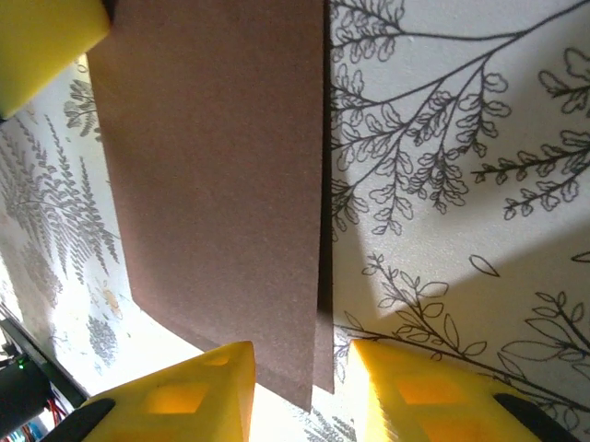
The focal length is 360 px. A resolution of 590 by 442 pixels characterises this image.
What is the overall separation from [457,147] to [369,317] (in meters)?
0.045

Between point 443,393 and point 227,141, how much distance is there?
76 millimetres

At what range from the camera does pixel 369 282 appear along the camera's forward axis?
82 mm

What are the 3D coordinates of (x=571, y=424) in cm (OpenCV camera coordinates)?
(5.0, 3.8, 6.6)

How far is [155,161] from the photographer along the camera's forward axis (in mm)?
116

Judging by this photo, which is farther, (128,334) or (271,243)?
(128,334)

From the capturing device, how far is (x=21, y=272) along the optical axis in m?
0.295

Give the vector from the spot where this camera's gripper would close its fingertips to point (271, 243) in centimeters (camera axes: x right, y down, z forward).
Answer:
(-0.8, -3.0, 0.3)

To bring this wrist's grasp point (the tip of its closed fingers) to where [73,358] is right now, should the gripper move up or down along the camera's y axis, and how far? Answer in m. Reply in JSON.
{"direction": "down", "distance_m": 0.079}

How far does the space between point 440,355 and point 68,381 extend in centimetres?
38.9

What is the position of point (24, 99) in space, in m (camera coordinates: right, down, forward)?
(-0.068, -0.030, 0.089)

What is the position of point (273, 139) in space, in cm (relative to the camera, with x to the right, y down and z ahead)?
(-0.6, -1.9, 8.4)

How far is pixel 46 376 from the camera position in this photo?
362 mm

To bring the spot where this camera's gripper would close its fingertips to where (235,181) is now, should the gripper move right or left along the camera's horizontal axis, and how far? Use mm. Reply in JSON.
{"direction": "left", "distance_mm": 18}

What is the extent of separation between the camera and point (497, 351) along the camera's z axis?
2.73 inches

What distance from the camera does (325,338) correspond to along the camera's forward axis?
9.8 centimetres

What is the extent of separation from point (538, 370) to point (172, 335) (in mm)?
137

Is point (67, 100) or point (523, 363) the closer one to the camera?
point (523, 363)

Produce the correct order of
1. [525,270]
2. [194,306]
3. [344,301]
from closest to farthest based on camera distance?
[525,270] → [344,301] → [194,306]

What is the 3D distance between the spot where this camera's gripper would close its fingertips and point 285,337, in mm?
14

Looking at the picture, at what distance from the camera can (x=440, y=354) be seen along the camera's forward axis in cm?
7.8

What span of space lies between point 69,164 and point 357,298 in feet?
0.474

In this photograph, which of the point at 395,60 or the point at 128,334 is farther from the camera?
the point at 128,334

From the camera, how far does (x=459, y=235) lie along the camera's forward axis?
66 mm

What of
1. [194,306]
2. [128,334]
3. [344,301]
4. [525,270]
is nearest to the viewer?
[525,270]

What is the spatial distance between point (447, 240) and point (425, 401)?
0.109 feet

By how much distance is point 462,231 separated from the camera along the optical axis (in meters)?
0.065
